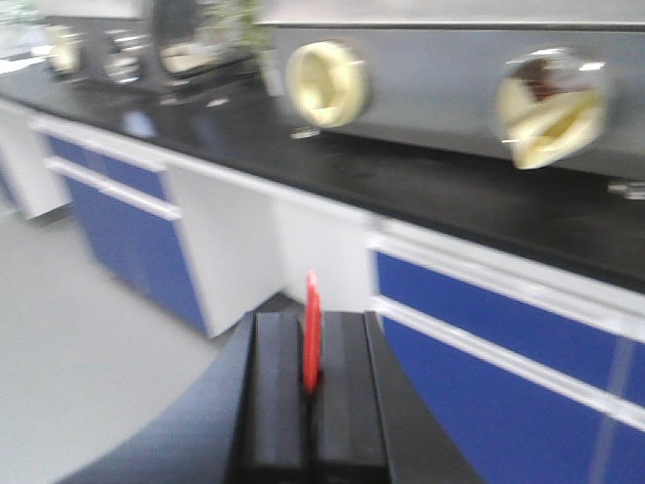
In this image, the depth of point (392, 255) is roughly 84.6 centimetres.
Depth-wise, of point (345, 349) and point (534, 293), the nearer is point (345, 349).
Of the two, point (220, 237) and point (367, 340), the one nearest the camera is point (367, 340).
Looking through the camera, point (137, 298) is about 194.2 centimetres away.
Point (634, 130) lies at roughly 67.4 centimetres from the camera.
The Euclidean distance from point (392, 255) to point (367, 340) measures 74.4 centimetres.
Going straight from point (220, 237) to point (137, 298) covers 65.3 centimetres.
